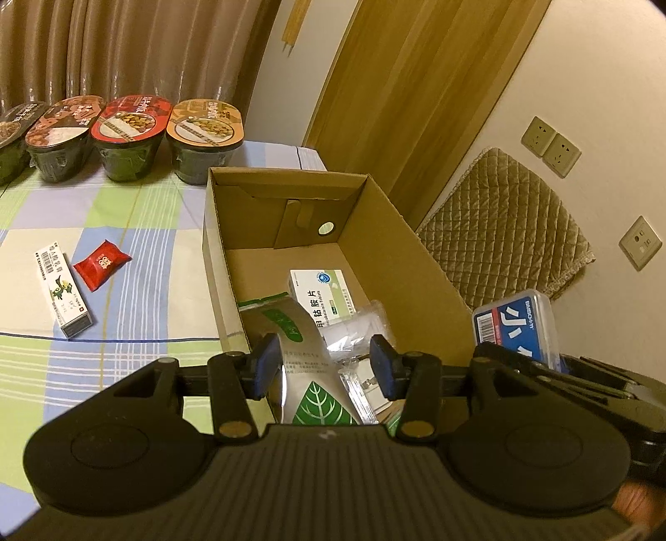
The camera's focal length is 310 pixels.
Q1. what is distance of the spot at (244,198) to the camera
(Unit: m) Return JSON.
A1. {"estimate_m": 0.346}

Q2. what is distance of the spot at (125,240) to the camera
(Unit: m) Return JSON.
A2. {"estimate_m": 0.347}

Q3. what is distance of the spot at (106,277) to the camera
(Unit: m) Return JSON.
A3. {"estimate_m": 0.301}

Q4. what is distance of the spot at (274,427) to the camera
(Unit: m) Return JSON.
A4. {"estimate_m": 0.063}

